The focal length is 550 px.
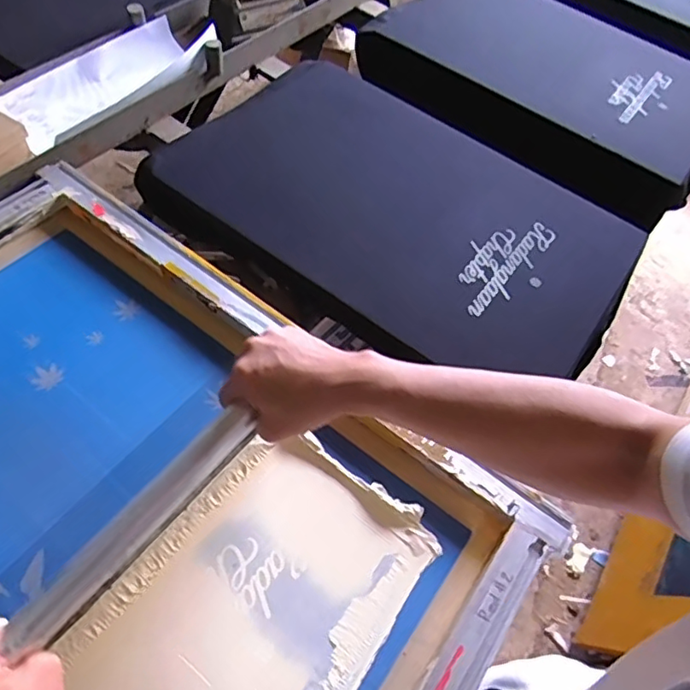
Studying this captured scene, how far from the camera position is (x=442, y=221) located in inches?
30.93

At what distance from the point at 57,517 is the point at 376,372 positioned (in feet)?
1.118

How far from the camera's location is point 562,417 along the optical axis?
0.395 metres

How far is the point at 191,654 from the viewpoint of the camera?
1.555 ft

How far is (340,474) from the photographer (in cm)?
57.2

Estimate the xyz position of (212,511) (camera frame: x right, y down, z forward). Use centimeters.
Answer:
(-13.0, 16.2, 54.0)

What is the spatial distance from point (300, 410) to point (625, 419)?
237 mm

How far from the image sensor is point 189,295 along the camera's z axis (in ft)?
2.194

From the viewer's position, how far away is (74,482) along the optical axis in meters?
0.540

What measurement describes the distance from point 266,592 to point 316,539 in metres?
0.066

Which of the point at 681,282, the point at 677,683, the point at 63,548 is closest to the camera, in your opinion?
the point at 677,683

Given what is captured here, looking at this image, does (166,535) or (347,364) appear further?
(166,535)

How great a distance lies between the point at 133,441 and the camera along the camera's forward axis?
565 millimetres

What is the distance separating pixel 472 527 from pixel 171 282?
0.446 meters

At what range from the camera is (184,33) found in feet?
3.459

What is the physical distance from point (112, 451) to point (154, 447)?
4.0 cm

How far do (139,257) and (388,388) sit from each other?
0.418 meters

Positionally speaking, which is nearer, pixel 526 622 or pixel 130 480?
pixel 130 480

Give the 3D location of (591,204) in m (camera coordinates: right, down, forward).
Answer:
(0.376, -0.214, 0.844)

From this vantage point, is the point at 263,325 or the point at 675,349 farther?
the point at 675,349

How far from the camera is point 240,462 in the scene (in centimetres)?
56.4

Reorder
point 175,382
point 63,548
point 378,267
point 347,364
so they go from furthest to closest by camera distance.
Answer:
point 378,267 → point 175,382 → point 63,548 → point 347,364

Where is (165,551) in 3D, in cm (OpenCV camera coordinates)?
(-16.7, 19.1, 51.3)
